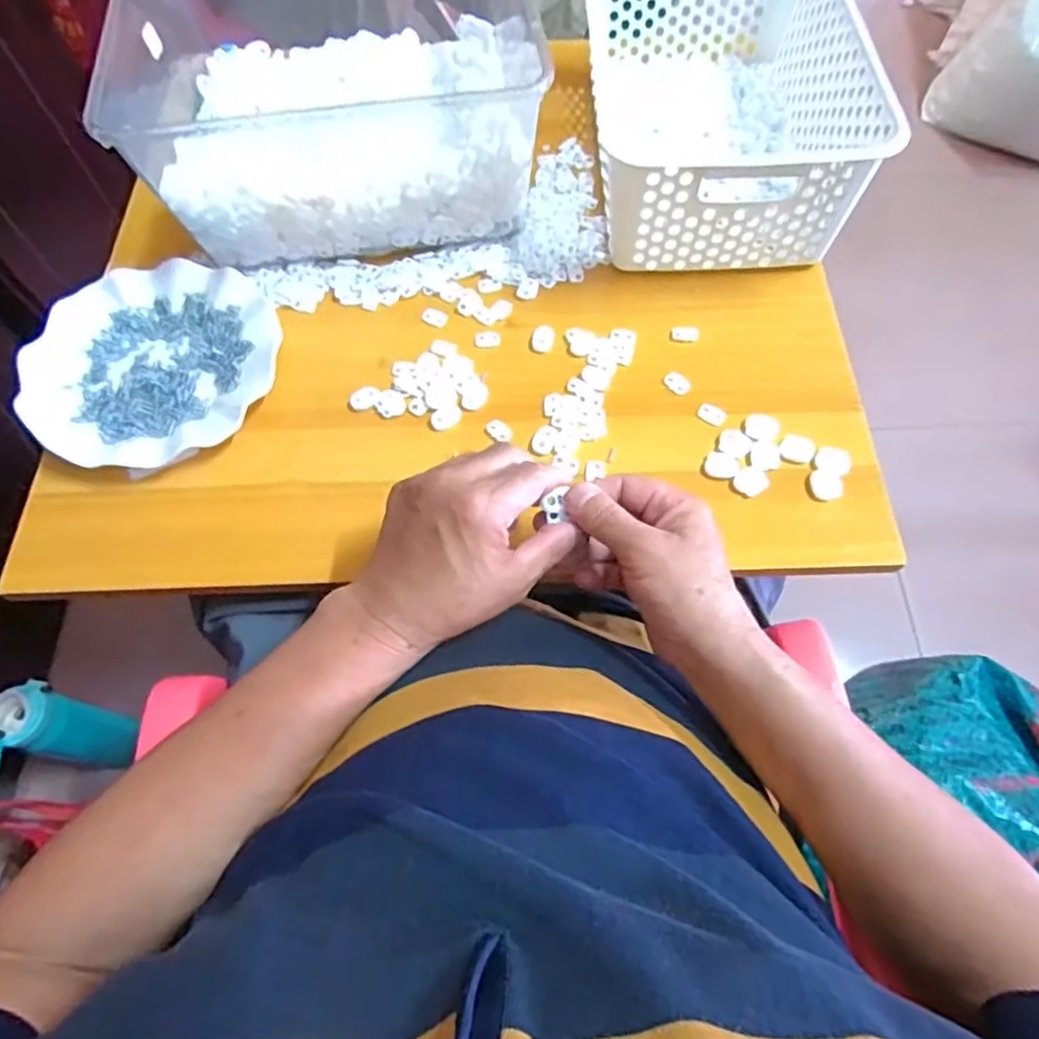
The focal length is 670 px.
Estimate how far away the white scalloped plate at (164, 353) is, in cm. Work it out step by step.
Edges: (15, 367), (275, 367)
Physical size ≈ 19.6 cm
Size in the image = 275 - 15 = 260 px
Depth = focal length * physical size / size in the image = 670 * 19.6 / 260 = 50.5 cm
